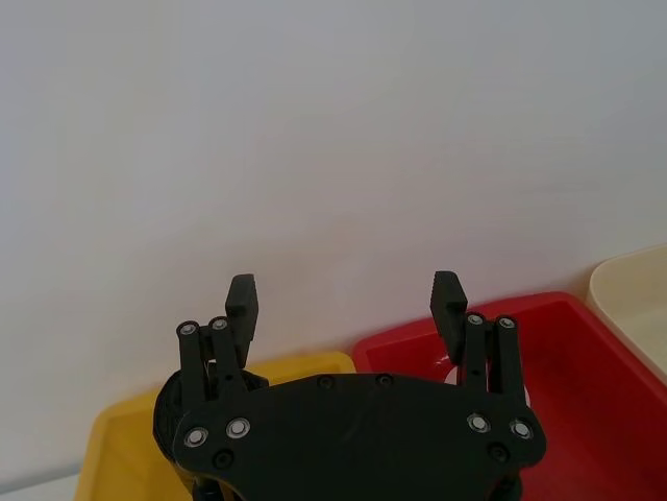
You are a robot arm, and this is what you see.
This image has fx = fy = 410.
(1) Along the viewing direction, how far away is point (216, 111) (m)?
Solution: Roughly 0.192 meters
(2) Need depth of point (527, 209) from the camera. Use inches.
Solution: Roughly 11.4 inches
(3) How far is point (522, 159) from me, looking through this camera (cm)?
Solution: Roughly 26.4 centimeters
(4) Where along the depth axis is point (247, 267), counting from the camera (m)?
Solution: Roughly 0.240 meters
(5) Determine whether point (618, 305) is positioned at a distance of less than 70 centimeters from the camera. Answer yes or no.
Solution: Yes
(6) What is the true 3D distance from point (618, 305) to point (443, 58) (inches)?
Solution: Roughly 11.6 inches
